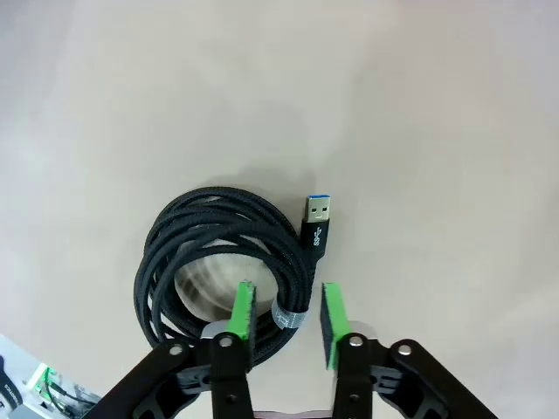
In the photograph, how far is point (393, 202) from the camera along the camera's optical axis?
0.164m

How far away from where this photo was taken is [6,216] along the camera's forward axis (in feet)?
0.624

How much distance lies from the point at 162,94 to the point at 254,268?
0.367 feet

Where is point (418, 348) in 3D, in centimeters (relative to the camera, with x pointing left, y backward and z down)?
(-4.7, -9.5, 4.5)

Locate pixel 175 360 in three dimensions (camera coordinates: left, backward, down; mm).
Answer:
(34, -91, 46)

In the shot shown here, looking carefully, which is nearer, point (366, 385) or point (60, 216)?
point (366, 385)

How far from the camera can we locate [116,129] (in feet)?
0.526

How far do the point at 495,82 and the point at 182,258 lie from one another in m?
0.194

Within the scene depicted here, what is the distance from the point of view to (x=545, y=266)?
0.171m

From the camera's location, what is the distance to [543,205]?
0.511ft

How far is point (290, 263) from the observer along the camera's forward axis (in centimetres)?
16.3

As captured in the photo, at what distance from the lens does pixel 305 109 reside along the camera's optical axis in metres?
0.151

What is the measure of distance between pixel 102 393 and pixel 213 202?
0.266 m

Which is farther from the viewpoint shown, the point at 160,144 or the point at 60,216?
the point at 60,216

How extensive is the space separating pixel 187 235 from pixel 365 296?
0.112m

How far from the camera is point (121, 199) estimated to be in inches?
6.92

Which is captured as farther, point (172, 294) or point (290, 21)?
point (172, 294)

